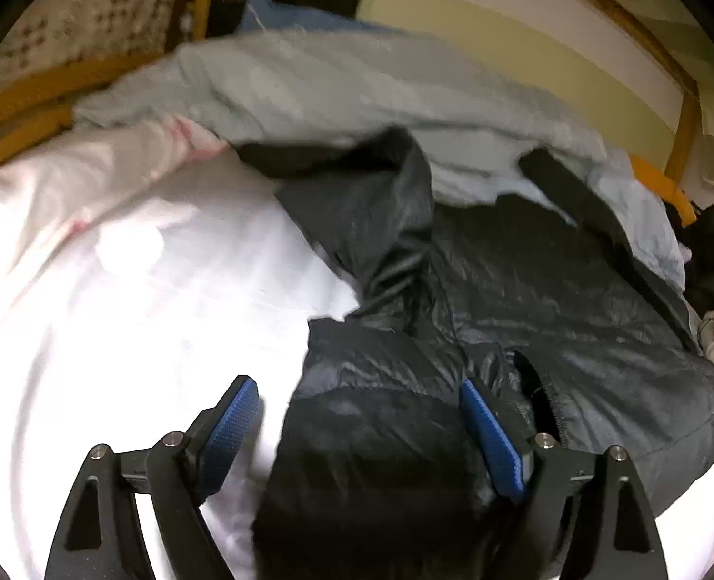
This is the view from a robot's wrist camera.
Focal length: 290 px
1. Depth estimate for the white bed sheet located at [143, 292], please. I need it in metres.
The white bed sheet located at [143, 292] sits about 0.16 meters away.
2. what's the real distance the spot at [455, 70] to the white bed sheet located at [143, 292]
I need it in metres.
Approximately 0.64 meters.
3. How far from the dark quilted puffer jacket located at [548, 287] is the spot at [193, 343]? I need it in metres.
My estimate is 0.29 meters.
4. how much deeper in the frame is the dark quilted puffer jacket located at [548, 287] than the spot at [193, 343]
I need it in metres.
Depth difference is 0.09 meters.
